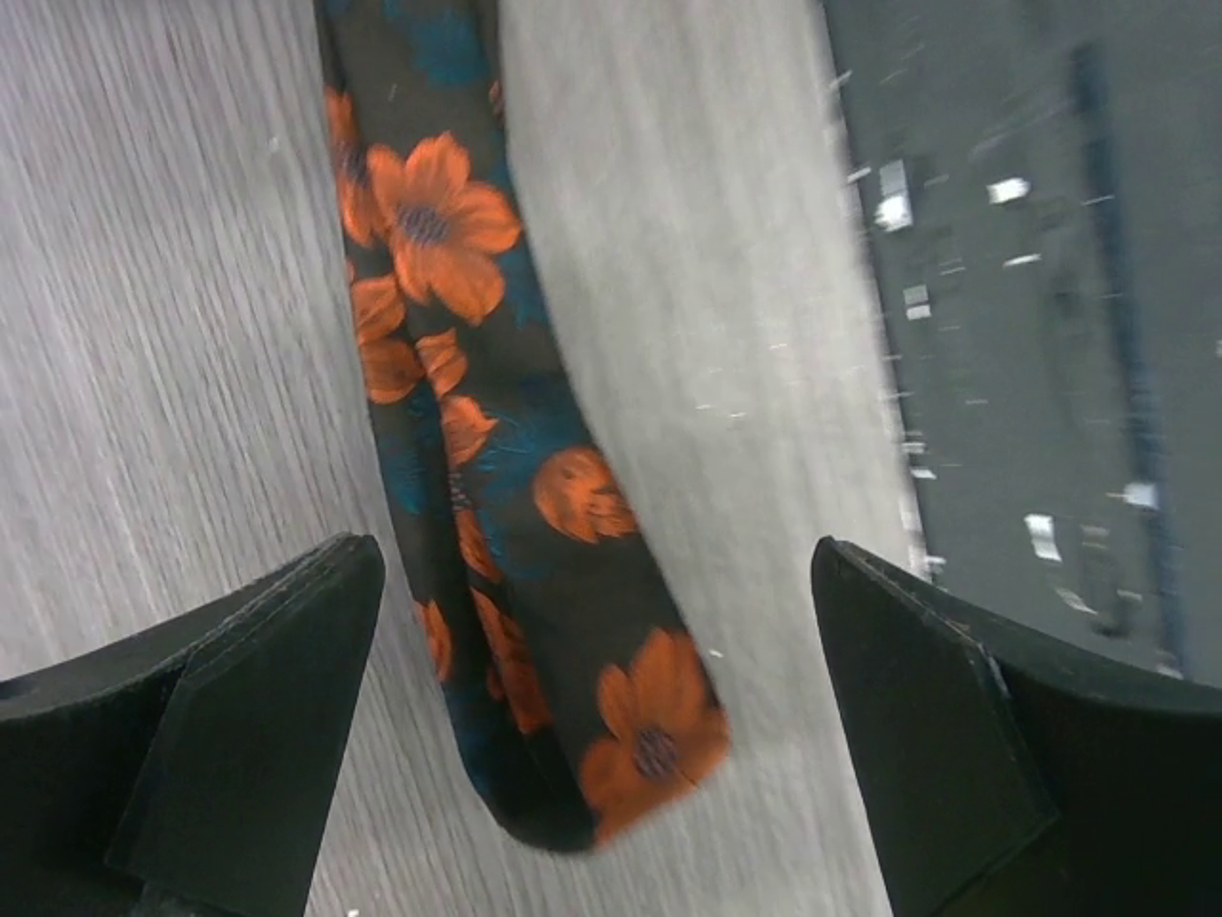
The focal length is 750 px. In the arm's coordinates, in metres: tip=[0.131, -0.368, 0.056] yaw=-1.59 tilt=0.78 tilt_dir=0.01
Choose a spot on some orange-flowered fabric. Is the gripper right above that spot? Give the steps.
Orange-flowered fabric: pixel (510, 444)
Going straight down, the gripper lands at: (598, 535)
Offset right in the picture ~ -0.020 m
Offset up in the picture ~ 0.021 m
Picture right, in the arm's axes = (cos(yaw), sin(yaw)) = (cos(-1.59), sin(-1.59)) = (-0.019, -1.000)
Picture up, in the arm's axes = (-sin(yaw), cos(yaw)) = (1.000, -0.019)
Move = offset right * picture right + offset up * picture up = -0.020 * (-0.019, -1.000) + 0.021 * (1.000, -0.019) = (0.021, 0.020) m
Target = tip + move = (0.131, -0.368) + (0.021, 0.020) = (0.152, -0.348) m
Length of the move = sqrt(0.021**2 + 0.020**2) = 0.029 m
Lined up (within 0.02 m)? 0.029 >= 0.02, so no
